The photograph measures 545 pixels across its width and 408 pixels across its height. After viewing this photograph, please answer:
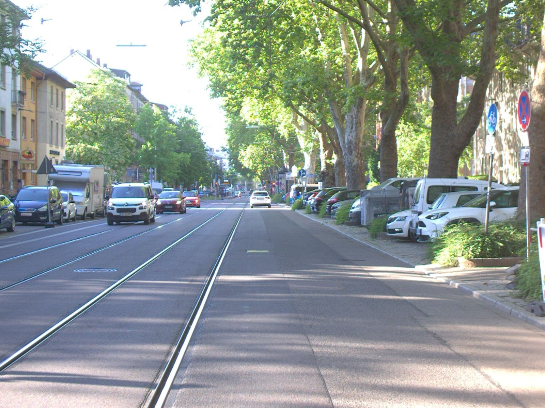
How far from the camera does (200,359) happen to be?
34.1 feet

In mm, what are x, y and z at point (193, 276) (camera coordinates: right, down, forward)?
(-1351, 1237, 20113)

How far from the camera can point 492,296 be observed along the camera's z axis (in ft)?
54.7

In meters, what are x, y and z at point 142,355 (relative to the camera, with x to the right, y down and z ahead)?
(-1.18, 1.37, 10.63)

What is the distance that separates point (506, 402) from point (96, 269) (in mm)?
14221

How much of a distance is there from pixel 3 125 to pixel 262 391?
66.5 meters

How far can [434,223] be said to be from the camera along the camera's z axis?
2617cm

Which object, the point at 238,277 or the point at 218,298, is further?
the point at 238,277

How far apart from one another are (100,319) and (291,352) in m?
3.45

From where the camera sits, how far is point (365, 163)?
205ft

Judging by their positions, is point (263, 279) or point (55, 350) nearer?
point (55, 350)

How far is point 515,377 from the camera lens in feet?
31.9

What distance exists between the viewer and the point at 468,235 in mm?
22443

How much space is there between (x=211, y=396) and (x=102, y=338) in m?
3.51

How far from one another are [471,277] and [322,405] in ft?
42.2

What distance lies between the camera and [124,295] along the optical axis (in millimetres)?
16592

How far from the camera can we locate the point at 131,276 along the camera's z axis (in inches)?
790

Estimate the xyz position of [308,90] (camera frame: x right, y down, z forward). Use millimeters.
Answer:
(2283, -7140, 73972)

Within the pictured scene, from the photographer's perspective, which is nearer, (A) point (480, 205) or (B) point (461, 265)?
(B) point (461, 265)

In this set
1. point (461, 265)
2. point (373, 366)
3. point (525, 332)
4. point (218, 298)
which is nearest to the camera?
point (373, 366)

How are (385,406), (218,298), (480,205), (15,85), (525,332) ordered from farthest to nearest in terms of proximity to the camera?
(15,85), (480,205), (218,298), (525,332), (385,406)

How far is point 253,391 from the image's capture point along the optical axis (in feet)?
28.7

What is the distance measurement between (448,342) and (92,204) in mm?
50914
